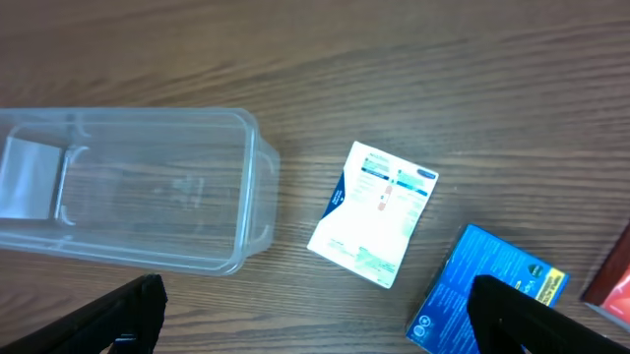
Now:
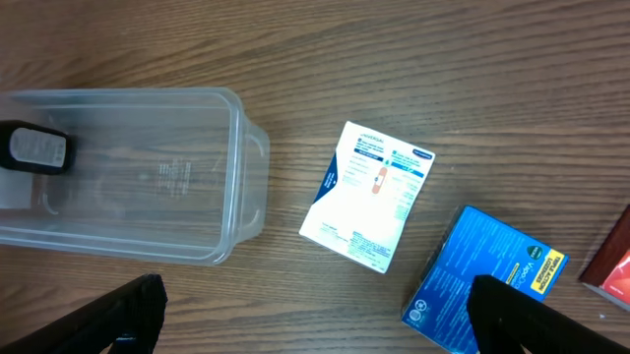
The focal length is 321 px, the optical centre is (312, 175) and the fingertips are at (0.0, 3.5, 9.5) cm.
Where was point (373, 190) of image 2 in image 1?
[379, 207]
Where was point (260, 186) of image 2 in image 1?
[270, 202]
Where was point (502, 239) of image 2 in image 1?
[504, 257]
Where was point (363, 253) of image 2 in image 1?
[369, 268]
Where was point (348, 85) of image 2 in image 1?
[356, 107]
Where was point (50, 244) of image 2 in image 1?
[66, 252]
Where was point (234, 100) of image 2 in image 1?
[250, 120]
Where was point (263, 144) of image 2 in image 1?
[273, 161]
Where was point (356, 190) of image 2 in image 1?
[363, 207]
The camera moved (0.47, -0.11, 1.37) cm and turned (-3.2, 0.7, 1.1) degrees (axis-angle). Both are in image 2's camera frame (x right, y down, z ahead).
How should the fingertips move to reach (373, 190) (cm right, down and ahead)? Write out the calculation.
Match in image 1: (379, 207)
Lens distortion: small
Corrected for the turn = (379, 207) rotated by (3.2, -0.7, -1.1) degrees = (375, 188)
Parallax in x = 375 - 373 = 2 px, too small to triangulate
Estimated depth ~ 26.7 cm
Right of the camera = (x - centre x) * depth / focal length = (373 - 312) * 26.7 / 321 = 5.1 cm
Down from the camera = (y - centre y) * depth / focal length = (190 - 175) * 26.7 / 321 = 1.2 cm
Offset = (right, down, depth) - fingertips = (5.1, 1.2, 26.7) - (0.0, 3.5, 9.5) = (5.1, -2.3, 17.2) cm
Between the fingers? no
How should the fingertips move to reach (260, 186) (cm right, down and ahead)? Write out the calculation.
Match in image 1: (270, 202)
Lens distortion: small
Corrected for the turn = (270, 202) rotated by (3.2, -0.7, -1.1) degrees = (266, 185)
Parallax in x = 266 - 260 = 6 px, too small to triangulate
Estimated depth ~ 31.0 cm
Right of the camera = (x - centre x) * depth / focal length = (260 - 312) * 31.0 / 321 = -5.0 cm
Down from the camera = (y - centre y) * depth / focal length = (186 - 175) * 31.0 / 321 = 1.1 cm
Offset = (right, down, depth) - fingertips = (-5.0, 1.1, 31.0) - (0.0, 3.5, 9.5) = (-5.0, -2.4, 21.5) cm
Between the fingers? no
